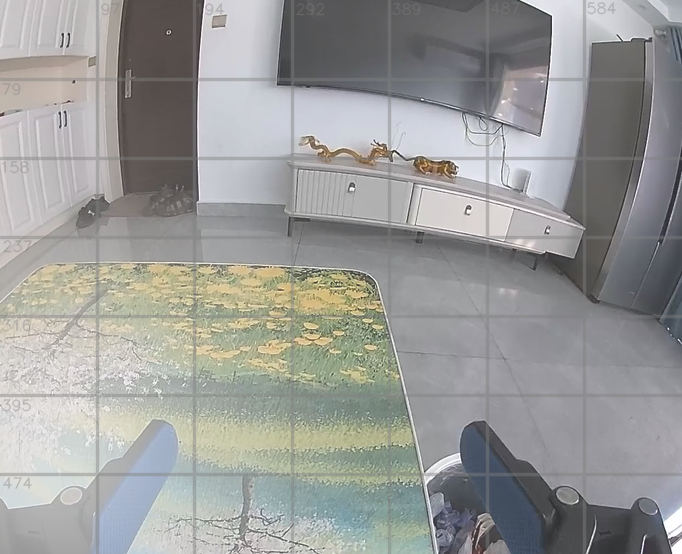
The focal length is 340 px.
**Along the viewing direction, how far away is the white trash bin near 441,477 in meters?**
0.432

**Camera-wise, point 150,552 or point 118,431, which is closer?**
point 150,552

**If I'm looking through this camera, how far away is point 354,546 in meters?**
0.162

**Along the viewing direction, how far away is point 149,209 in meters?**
2.032

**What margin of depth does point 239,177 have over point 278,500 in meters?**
1.731

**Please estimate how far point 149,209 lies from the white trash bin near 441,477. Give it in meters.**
2.302

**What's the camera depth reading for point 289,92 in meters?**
1.684

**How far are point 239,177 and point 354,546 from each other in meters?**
2.013

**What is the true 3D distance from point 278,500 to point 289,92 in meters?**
1.928

